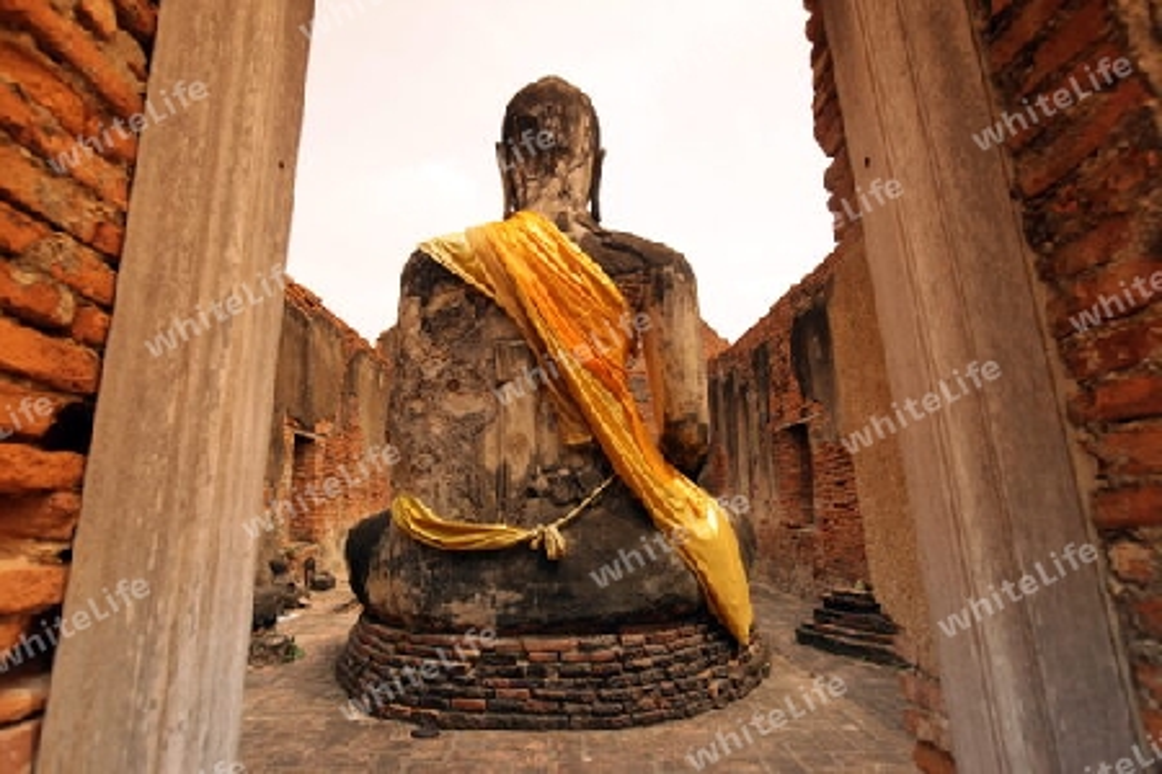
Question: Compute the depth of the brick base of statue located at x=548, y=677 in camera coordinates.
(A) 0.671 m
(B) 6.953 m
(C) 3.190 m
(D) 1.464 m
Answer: C

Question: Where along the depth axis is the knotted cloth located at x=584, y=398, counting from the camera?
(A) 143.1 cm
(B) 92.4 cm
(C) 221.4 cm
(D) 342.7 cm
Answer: D

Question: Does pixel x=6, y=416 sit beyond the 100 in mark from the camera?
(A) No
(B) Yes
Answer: A

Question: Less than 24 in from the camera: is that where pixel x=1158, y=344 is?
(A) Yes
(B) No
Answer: B

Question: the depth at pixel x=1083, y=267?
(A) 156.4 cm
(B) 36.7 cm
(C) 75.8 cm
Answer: A

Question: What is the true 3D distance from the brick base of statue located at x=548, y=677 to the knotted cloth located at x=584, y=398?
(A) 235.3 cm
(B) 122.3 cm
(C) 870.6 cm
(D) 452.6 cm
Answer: B

